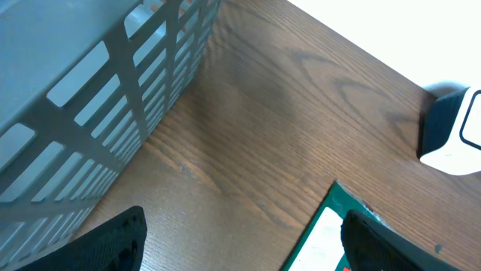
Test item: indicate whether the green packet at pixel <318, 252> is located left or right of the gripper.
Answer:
It's right for the green packet at pixel <318, 252>.
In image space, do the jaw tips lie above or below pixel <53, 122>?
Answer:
The jaw tips appear below pixel <53, 122> in the photo.
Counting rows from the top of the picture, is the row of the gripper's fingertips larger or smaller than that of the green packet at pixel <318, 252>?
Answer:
The row number is smaller for the gripper's fingertips.
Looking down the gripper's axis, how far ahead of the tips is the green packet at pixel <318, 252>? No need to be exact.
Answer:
Around 0.15 m to go.
